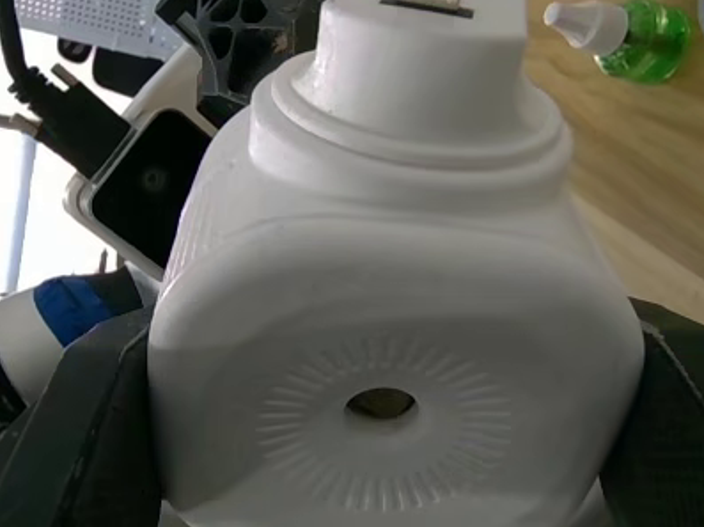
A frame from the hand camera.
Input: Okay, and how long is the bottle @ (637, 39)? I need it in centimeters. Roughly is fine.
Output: 7
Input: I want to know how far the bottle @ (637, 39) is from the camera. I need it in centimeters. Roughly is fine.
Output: 37
